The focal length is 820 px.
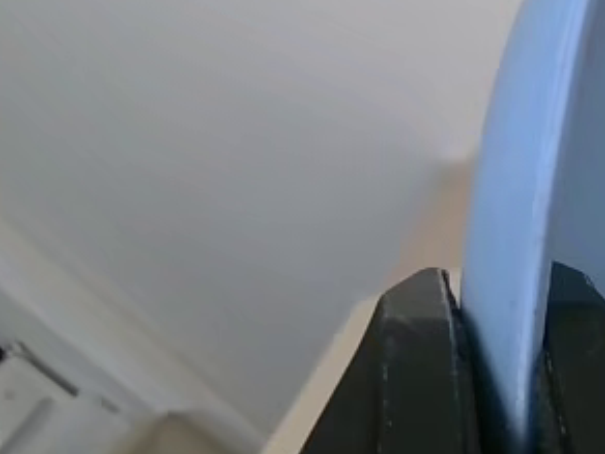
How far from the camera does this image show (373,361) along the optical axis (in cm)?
7.1

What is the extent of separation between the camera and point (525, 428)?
0.218 feet

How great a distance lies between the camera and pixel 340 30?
82.2cm

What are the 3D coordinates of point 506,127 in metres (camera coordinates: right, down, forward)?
(0.020, -0.010, 0.079)

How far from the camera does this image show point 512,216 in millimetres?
74

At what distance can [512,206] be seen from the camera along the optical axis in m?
0.07

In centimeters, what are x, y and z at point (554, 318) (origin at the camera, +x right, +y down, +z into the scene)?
(2.3, 0.8, 7.3)

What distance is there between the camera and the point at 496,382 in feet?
0.23

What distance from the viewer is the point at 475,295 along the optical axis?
0.254 feet

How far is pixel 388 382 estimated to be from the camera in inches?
2.70

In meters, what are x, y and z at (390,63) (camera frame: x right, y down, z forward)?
(0.090, -0.165, 0.820)

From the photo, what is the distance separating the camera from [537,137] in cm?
7.3
